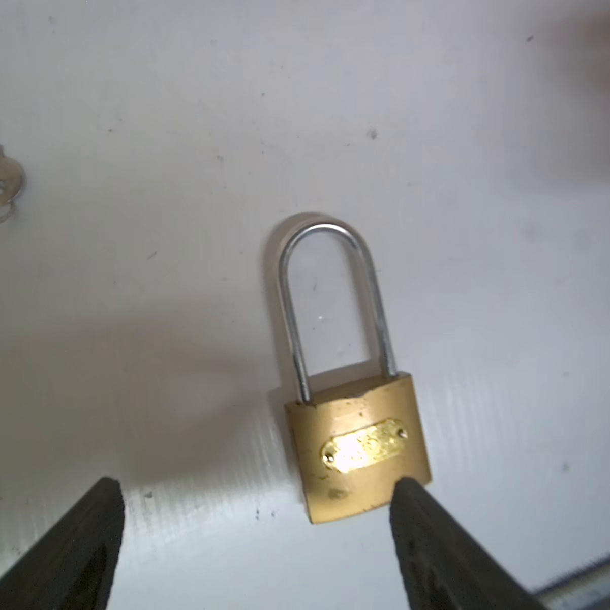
Q: is the brass padlock sitting to the right of the fingers? True or false?
A: True
Q: Which side should the gripper move toward to increase its distance from the shackle?
A: Left
Q: Vertical direction only, in the image: which way is the brass padlock from the shackle, up or down?
A: Down
